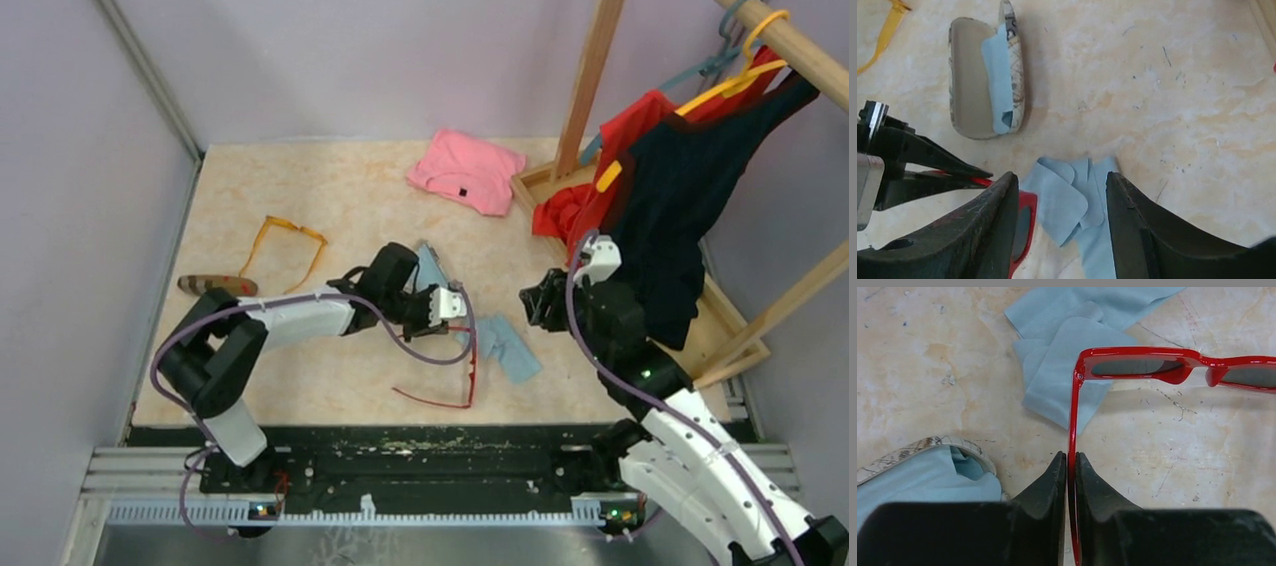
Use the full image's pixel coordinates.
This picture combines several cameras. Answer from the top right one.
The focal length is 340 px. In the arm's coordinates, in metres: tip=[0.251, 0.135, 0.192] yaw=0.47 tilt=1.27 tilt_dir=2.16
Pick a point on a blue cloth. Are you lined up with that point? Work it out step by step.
Blue cloth: pixel (1081, 207)
Going straight down, the gripper lands at: (1137, 222)
Gap right in the image ≈ -0.049 m
Gap up in the image ≈ 0.014 m
Image right, in the arm's axes = (cos(yaw), sin(yaw)) = (cos(0.47), sin(0.47)) = (0.892, 0.453)
Image up, in the arm's axes = (-sin(yaw), cos(yaw)) = (-0.453, 0.892)
Move = gap right × image right + gap up × image up = -0.049 × (0.892, 0.453) + 0.014 × (-0.453, 0.892) = (-0.050, -0.010) m
Goal = tip + move = (0.251, 0.135) + (-0.050, -0.010) = (0.201, 0.125) m
Distance to move = √((-0.050)² + (-0.010)²) = 0.051 m
Lined up (within 0.02 m)? 0.051 ≥ 0.02, so no
